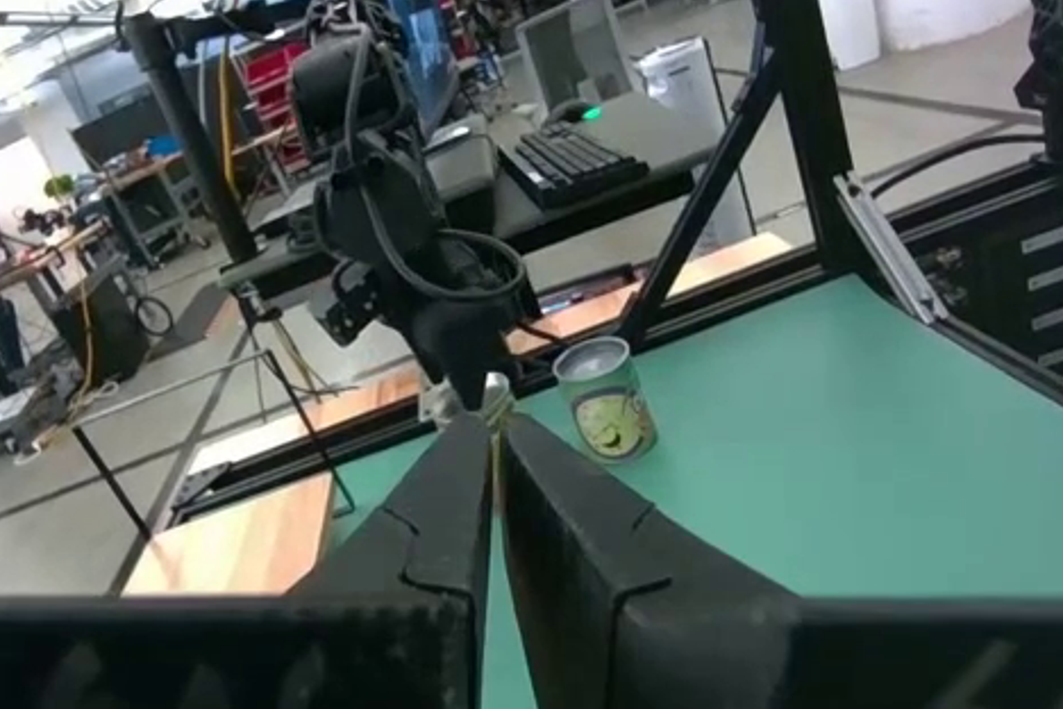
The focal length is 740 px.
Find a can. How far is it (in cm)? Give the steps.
Position in the image: (593, 369)
Edges: (585, 340), (624, 457)
Size in the image = √((624 - 585)² + (457 - 340)²) = 123 px
Real size ≈ 9.9 cm
Distance = focal length · real size / size in the image = 740 · 9.9 / 123 = 59.6 cm
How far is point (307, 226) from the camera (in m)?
1.156
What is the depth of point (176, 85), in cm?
108.3
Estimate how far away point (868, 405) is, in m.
0.537
